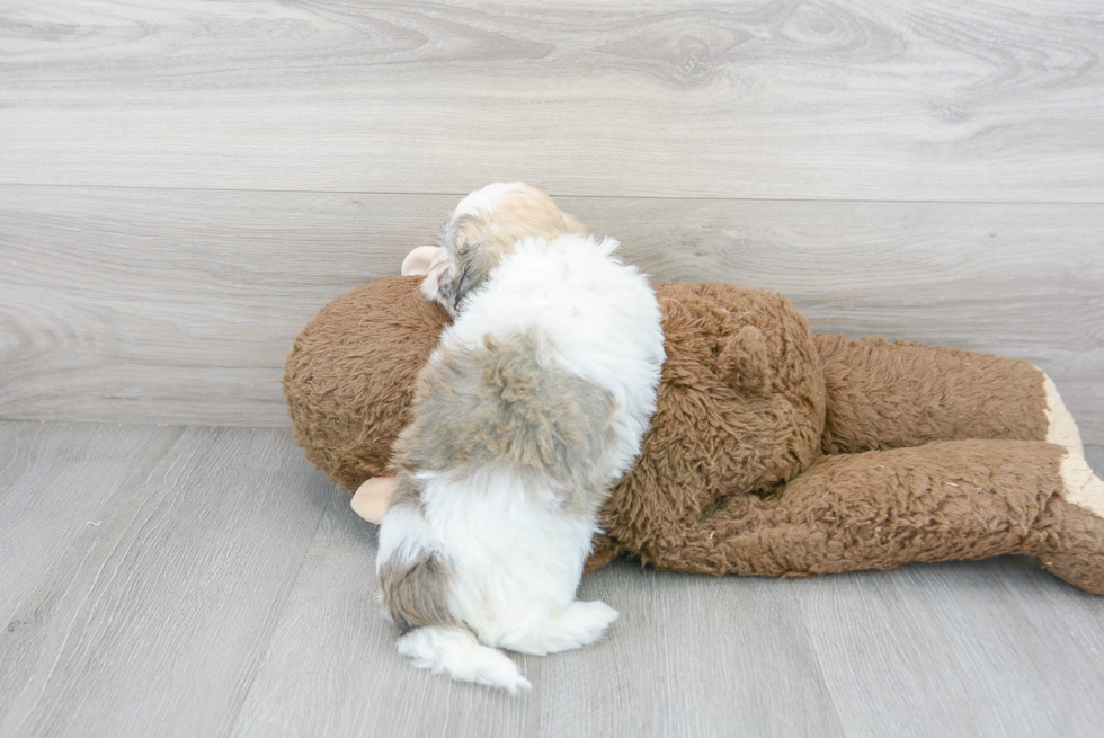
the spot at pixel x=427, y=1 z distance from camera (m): 0.723
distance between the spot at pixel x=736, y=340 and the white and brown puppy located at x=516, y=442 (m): 0.154
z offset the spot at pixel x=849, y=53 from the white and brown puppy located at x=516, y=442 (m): 0.117
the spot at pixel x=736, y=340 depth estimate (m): 0.657
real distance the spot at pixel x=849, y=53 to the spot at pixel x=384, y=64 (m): 0.314
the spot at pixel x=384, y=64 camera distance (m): 0.738
